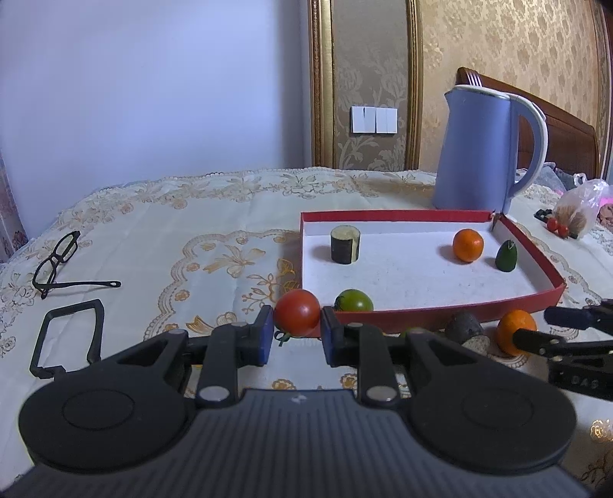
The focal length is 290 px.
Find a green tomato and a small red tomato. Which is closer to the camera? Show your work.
Green tomato: at (352, 300), depth ~ 24.0 cm
Small red tomato: at (297, 310), depth ~ 14.0 cm
Compare the depths: 14.0 < 24.0
Closer to the camera: small red tomato
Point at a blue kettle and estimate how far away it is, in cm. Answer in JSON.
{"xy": [477, 163], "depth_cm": 38.4}
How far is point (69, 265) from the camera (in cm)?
33.9
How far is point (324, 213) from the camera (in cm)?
38.6
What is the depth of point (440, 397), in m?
0.054
